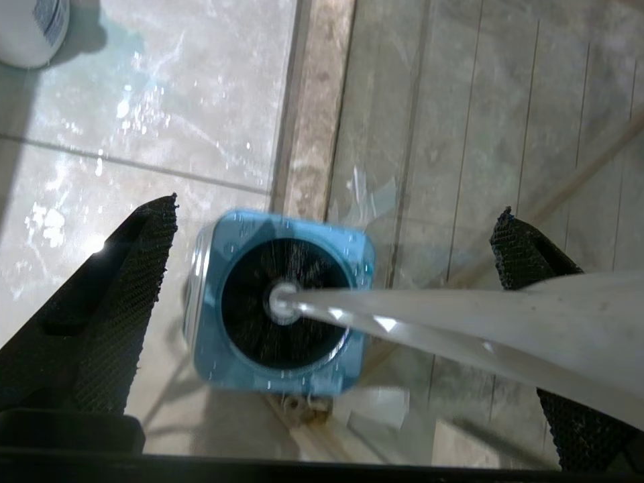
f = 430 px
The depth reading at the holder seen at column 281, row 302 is 24.2 cm.
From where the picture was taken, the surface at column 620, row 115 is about 57.5 cm away.
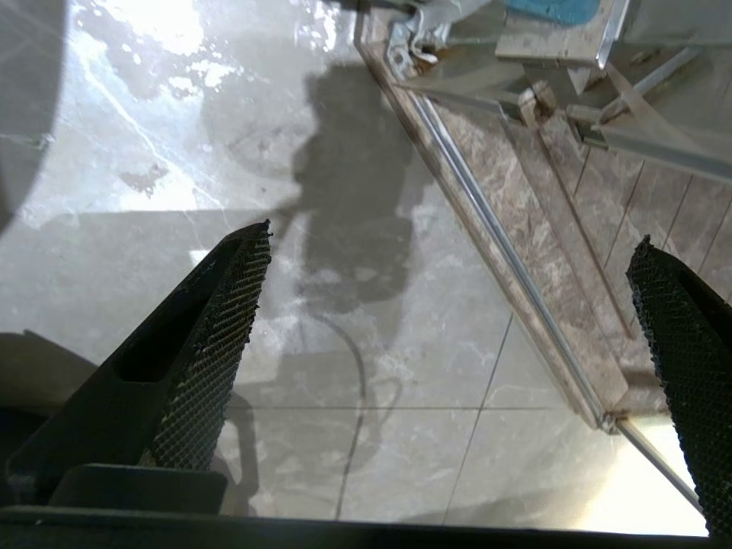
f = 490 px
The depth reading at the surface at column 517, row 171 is 51.3 cm.
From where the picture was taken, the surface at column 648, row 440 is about 63.6 cm away.
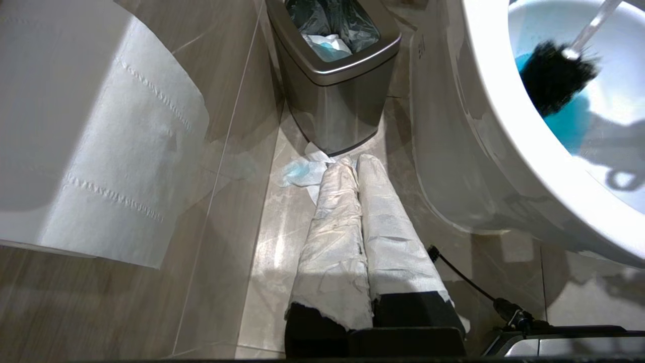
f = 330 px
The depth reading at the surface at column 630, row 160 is 44.7 cm.
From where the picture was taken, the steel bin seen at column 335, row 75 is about 52.3 cm away.
